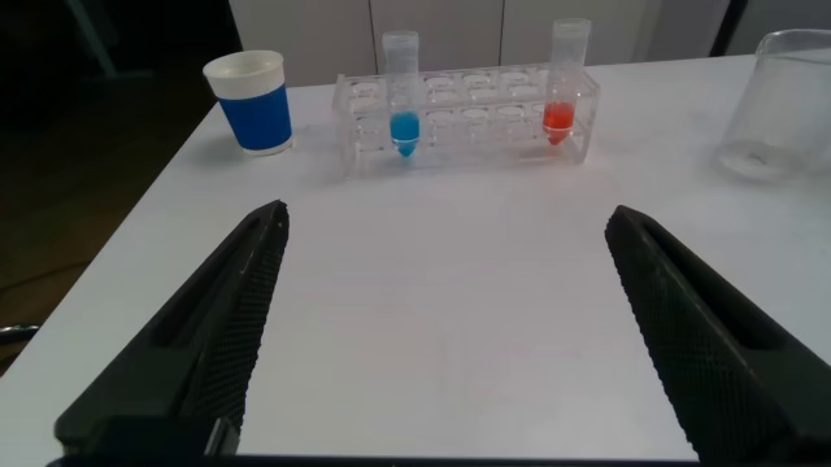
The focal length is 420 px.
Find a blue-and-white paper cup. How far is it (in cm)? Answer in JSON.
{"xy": [247, 77], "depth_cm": 39.3}
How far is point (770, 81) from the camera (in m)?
0.33
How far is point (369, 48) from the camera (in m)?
1.33
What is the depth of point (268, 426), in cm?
22.9
